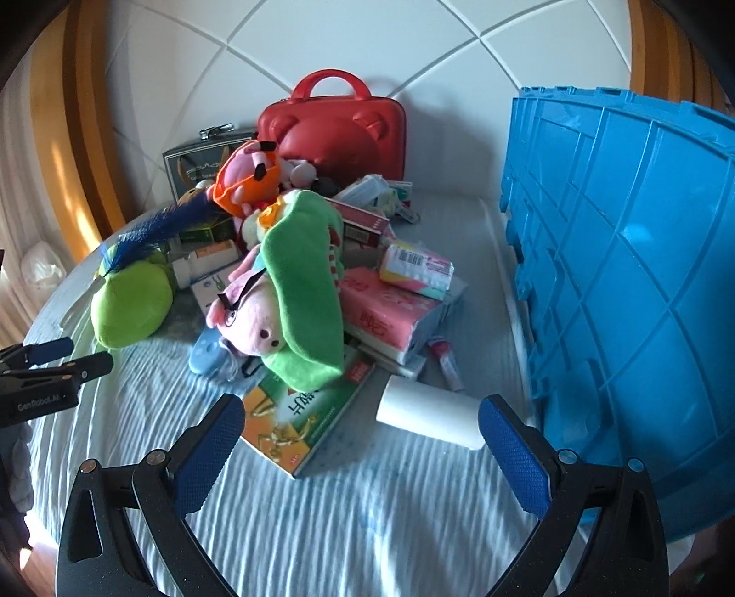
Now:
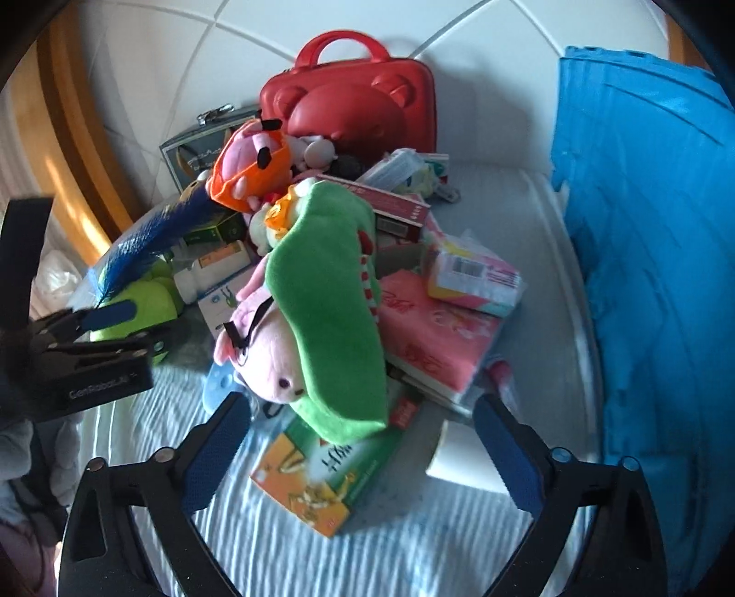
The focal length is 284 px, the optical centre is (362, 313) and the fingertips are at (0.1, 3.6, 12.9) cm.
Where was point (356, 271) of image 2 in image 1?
[325, 253]
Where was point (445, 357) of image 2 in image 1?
[390, 321]
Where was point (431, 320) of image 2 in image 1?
[380, 296]
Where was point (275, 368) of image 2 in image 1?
[258, 321]
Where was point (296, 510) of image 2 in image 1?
[264, 448]
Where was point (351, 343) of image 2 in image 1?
[319, 302]
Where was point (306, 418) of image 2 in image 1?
[278, 371]
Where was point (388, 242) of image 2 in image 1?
[353, 246]
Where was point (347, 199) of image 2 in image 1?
[324, 205]
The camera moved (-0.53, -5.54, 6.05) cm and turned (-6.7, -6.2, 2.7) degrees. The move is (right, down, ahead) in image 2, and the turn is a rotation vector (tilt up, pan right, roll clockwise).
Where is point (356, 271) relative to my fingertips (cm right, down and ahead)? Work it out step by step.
In image 1: (325, 253)
Lens distortion: small
Without the rotation = (325, 253) rotated by (6.7, 6.2, -2.7) degrees = (352, 219)
Shift in y = 219 - 271 = -52 px
Pixels from centre = 219 - 313 = -94 px
Depth = (focal length * move down - pixels from centre * move ahead) / shift = (284 * (-5.54) - (-94) * 6.05) / (-52) = (-1573.36 - (-568.7)) / (-52) = -1004.66 / (-52) = 19.3 cm
Right of the camera = (x - centre x) * depth / focal length = (356 - 362) * 19.3 / 284 = -0.4 cm
Down from the camera = (y - centre y) * depth / focal length = (271 - 313) * 19.3 / 284 = -2.9 cm
From the fingertips = (right, down, depth) - fingertips = (-0.4, -2.9, 19.3) - (0.1, 3.6, 12.9) = (-0.5, -6.5, 6.4) cm
Between the fingers? no
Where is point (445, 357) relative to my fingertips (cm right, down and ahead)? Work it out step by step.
In image 1: (390, 321)
Lens distortion: small
Without the rotation = (390, 321) rotated by (6.7, 6.2, -2.7) degrees = (421, 285)
Shift in y = 285 - 357 = -72 px
Pixels from centre = 285 - 313 = -28 px
Depth = (focal length * move down - pixels from centre * move ahead) / shift = (284 * (-5.54) - (-28) * 6.05) / (-72) = (-1573.36 - (-169.4)) / (-72) = -1403.96 / (-72) = 19.5 cm
Right of the camera: about 5.9 cm
Down from the camera: about 3.1 cm
From the fingertips = (right, down, depth) - fingertips = (5.9, 3.1, 19.5) - (0.1, 3.6, 12.9) = (5.8, -0.5, 6.6) cm
Between the fingers? no
